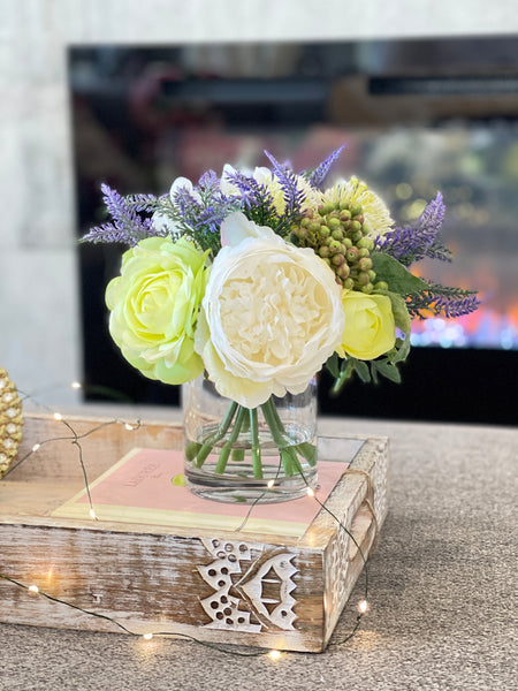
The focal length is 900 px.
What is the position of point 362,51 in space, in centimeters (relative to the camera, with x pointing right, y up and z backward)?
(28, 80, -246)

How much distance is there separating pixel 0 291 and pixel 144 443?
2087 mm

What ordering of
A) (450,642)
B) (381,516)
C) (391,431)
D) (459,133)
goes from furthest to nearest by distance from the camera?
(459,133)
(391,431)
(381,516)
(450,642)

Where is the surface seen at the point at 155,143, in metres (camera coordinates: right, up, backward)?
(-0.30, 0.59, -2.63)

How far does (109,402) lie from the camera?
298 centimetres

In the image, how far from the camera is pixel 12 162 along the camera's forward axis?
2785 millimetres

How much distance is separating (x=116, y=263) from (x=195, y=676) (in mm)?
2217

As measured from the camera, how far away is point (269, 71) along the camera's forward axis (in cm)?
252

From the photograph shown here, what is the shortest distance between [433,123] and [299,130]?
370 millimetres

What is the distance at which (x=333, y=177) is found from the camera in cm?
262

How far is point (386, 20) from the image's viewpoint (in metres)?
2.47

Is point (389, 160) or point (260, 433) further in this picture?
point (389, 160)

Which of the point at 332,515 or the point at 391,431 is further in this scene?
the point at 391,431

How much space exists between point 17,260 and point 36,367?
35 centimetres

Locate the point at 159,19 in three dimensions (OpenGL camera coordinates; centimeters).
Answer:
(-29, 94, -259)

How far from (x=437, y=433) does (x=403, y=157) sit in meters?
1.46

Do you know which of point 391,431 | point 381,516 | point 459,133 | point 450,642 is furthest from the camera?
point 459,133

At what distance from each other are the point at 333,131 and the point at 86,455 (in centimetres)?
179

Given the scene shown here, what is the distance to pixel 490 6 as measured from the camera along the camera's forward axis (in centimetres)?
242

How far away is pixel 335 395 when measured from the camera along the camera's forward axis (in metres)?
2.55

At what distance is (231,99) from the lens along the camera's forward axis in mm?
2551

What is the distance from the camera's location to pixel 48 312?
286cm
